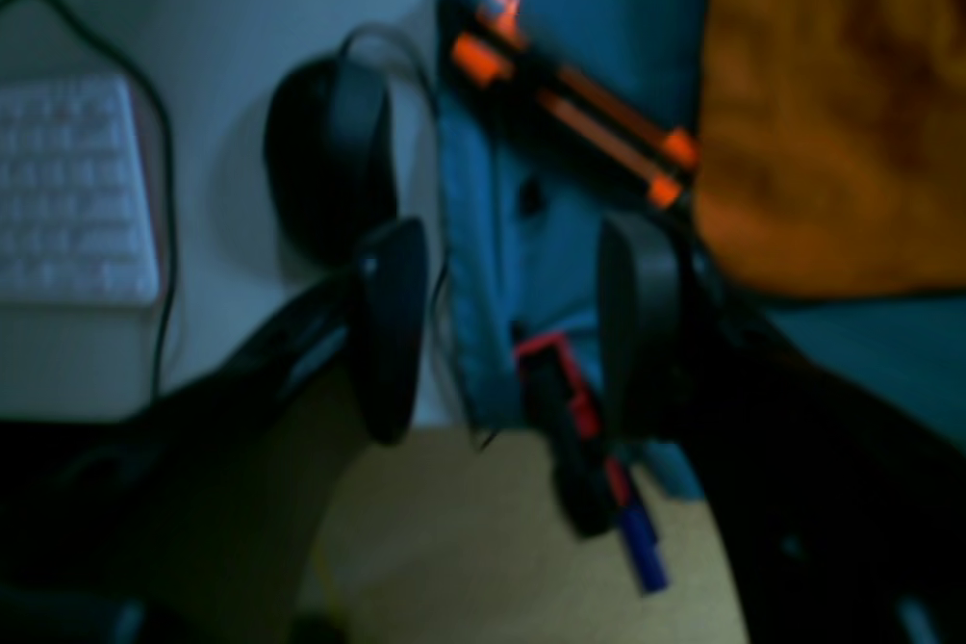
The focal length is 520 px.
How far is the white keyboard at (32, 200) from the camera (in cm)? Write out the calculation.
Real size ~ 12.5 cm
Edge pixels: (32, 83), (32, 302)
Size in pixels = 302 - 83 = 219 px
Depth = focal length * real size / size in pixels = 520 * 12.5 / 219 = 29.7 cm
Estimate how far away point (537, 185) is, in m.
0.258
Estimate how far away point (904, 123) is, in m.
0.226
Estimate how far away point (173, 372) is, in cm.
30.5
